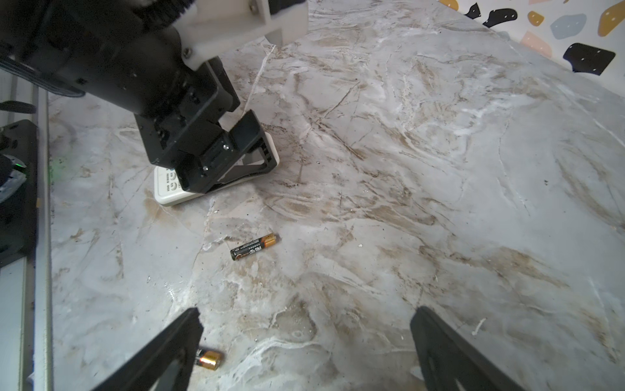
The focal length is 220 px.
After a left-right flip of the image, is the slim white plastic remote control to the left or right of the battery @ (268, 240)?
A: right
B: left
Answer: A
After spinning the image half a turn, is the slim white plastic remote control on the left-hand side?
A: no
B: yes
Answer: A
